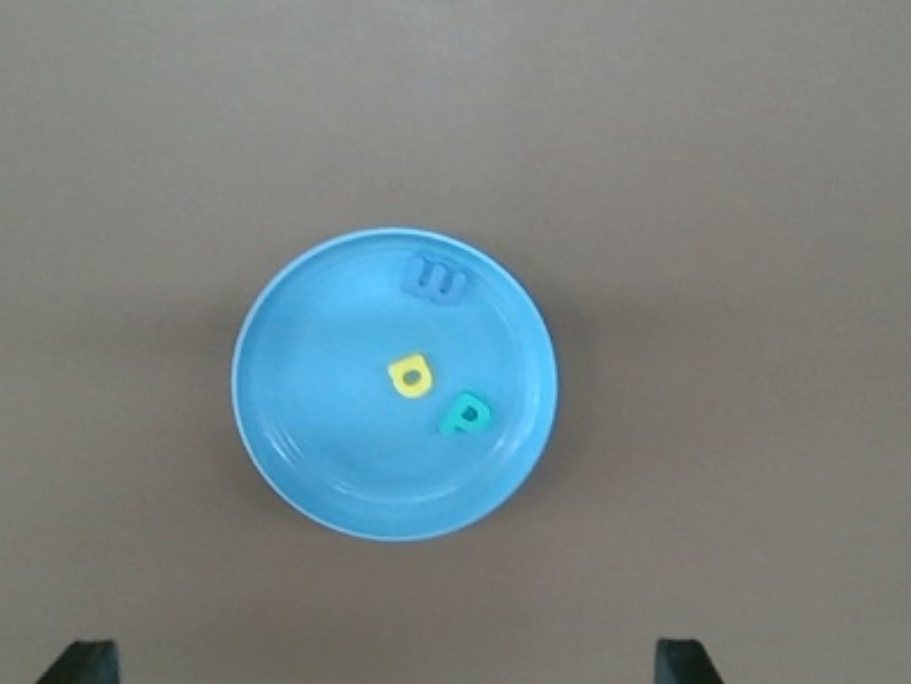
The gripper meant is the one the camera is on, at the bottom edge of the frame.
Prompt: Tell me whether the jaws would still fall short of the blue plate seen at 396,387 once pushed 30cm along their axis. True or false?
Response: true

